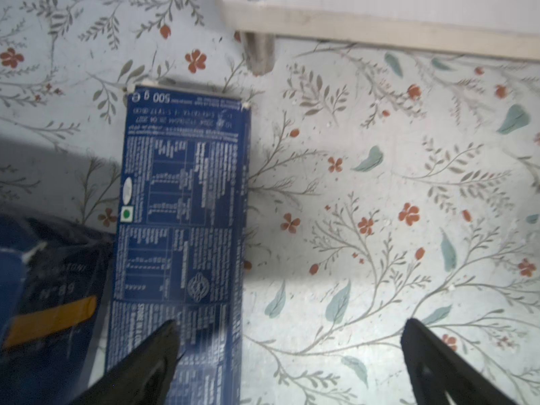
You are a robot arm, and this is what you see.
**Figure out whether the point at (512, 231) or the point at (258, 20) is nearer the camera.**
the point at (258, 20)

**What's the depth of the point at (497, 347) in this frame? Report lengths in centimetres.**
about 15.8 centimetres

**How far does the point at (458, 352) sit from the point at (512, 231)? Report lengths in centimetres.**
about 9.9 centimetres

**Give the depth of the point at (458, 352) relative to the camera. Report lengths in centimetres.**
about 15.9 centimetres

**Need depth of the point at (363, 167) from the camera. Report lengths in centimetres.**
about 17.0 centimetres

